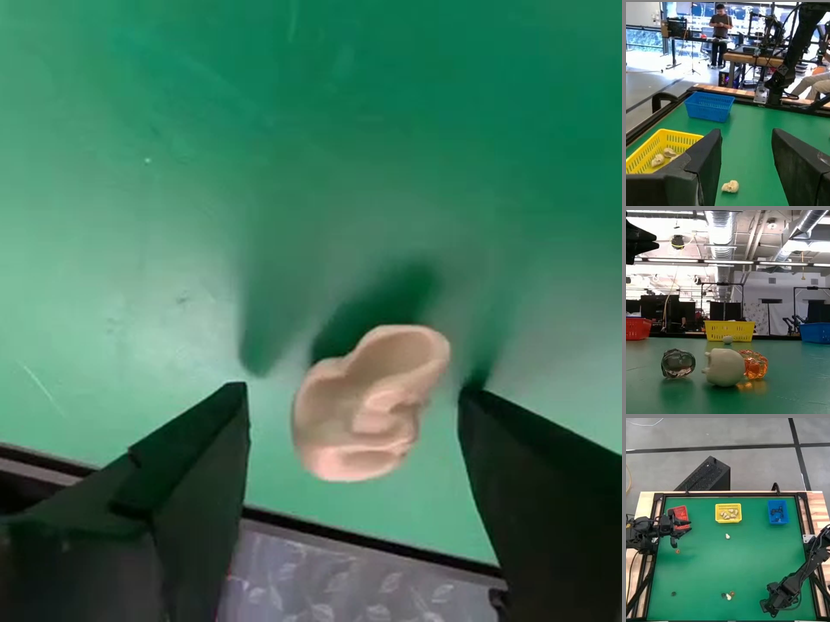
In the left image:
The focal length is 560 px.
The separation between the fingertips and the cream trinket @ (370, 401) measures 0.018 metres.
